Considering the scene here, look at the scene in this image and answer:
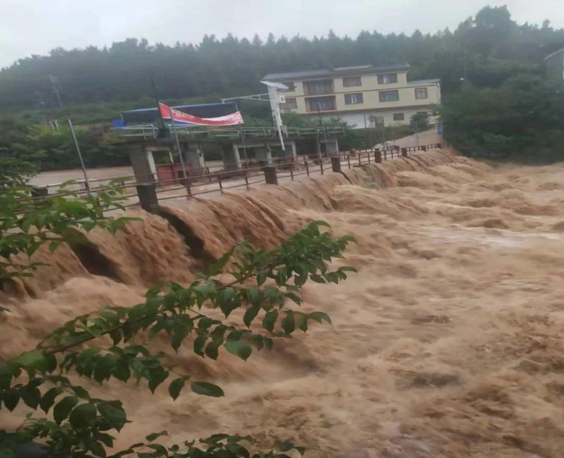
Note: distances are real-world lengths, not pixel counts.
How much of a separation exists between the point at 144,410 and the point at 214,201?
5.15 meters

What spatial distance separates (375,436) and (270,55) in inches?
1490

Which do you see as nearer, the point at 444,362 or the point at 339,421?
the point at 339,421

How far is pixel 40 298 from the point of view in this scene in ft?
16.4

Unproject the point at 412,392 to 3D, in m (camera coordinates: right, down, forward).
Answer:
(1.26, 1.58, 4.17)

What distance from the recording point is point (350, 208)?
12375 mm

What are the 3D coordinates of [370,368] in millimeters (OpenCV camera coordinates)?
(977, 1537, 4766)

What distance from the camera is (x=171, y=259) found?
269 inches

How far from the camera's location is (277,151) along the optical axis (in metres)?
27.7

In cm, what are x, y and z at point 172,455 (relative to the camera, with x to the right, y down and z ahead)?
(-35, 73, 139)

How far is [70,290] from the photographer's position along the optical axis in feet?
17.4

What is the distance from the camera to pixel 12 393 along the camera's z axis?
3.92 feet

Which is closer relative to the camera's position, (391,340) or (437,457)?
(437,457)

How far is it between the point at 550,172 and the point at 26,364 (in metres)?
28.5

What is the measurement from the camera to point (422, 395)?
13.5ft

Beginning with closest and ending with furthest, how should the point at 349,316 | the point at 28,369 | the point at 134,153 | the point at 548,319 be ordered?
1. the point at 28,369
2. the point at 548,319
3. the point at 349,316
4. the point at 134,153

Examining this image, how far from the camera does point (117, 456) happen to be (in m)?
1.37

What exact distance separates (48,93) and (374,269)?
9495mm

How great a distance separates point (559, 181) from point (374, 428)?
1971cm

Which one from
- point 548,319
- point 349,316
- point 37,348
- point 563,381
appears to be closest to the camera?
point 37,348

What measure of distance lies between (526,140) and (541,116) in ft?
6.43

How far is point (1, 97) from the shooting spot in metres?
10.1

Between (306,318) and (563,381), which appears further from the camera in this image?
(563,381)
